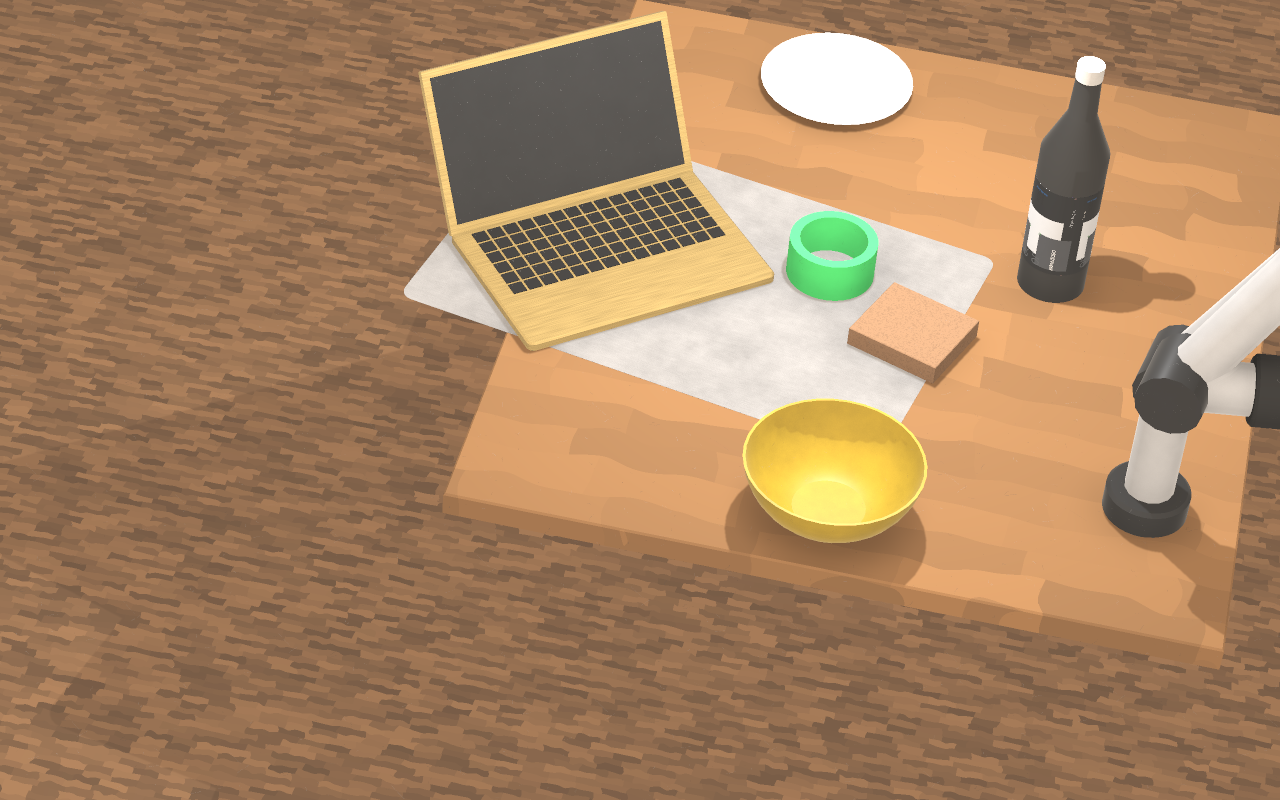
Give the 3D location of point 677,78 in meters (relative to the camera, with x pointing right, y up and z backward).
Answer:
(0.043, 0.366, -3.819)

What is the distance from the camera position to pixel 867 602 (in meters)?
4.27

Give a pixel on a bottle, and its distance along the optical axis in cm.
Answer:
(1067,195), 363.1 cm

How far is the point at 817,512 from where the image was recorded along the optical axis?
345.4 cm

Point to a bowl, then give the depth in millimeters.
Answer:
(834, 469), 3498 millimeters

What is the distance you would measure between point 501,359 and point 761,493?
38.1cm

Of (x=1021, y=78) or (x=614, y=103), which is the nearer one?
(x=614, y=103)

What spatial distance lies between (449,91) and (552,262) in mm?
220

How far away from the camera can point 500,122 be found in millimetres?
3735

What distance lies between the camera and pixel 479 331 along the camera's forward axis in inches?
181.66

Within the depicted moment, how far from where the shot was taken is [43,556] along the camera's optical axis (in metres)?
4.24

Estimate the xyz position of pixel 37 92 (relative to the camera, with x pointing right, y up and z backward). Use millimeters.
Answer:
(-889, 454, -4948)

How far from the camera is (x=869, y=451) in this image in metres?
3.49

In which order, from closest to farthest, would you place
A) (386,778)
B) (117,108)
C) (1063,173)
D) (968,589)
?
(968,589) < (1063,173) < (386,778) < (117,108)

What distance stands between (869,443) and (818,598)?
808 millimetres

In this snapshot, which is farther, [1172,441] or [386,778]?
[386,778]

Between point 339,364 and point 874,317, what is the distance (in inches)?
43.67

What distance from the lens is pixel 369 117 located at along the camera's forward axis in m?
4.95

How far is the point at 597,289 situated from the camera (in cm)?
368.2
